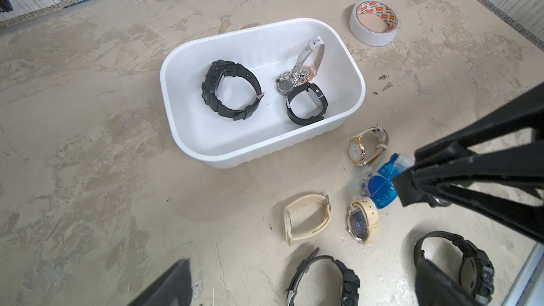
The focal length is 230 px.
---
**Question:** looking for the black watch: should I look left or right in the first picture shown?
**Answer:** right

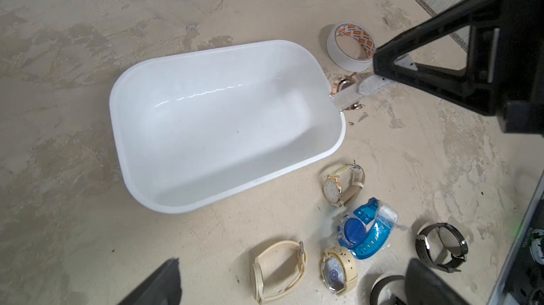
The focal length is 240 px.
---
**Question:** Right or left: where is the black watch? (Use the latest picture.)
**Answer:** right

